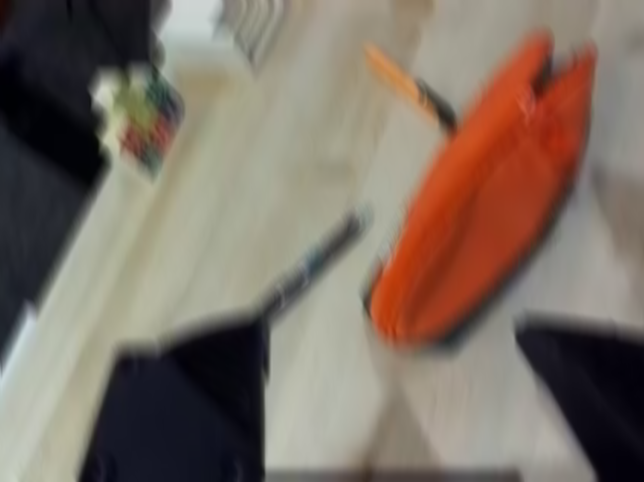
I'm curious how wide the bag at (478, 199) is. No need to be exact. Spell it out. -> Nine centimetres.
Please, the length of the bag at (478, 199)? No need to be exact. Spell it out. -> Twenty-one centimetres.
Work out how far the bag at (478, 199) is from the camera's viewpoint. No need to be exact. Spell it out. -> Thirty-four centimetres.
